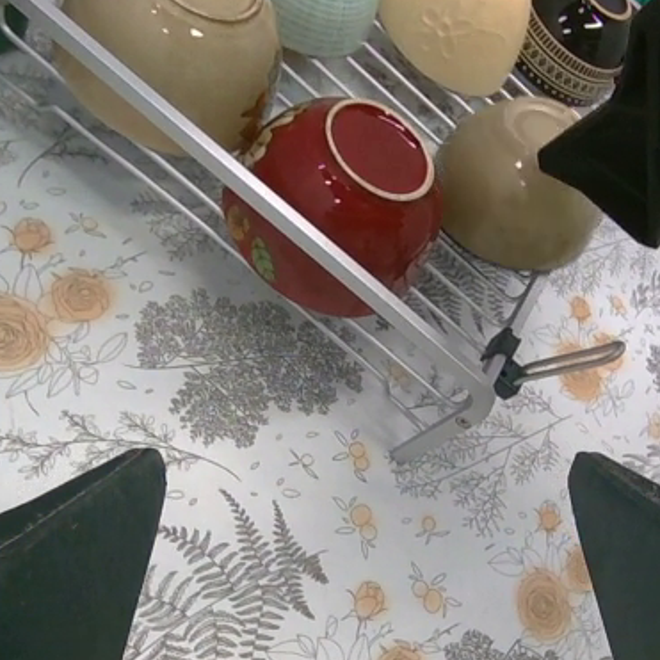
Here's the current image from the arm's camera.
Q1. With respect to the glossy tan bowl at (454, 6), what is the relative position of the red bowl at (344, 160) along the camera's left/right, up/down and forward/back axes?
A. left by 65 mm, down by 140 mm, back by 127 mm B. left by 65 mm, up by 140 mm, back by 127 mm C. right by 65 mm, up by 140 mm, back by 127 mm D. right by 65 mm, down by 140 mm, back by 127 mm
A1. A

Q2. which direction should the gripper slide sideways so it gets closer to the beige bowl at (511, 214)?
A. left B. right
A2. B

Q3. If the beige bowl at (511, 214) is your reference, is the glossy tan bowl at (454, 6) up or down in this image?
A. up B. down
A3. A

